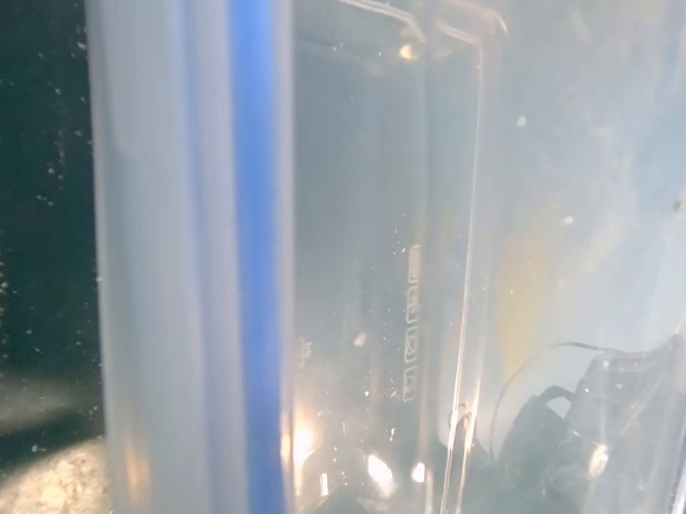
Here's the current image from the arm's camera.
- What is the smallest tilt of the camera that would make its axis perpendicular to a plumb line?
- 58 deg.
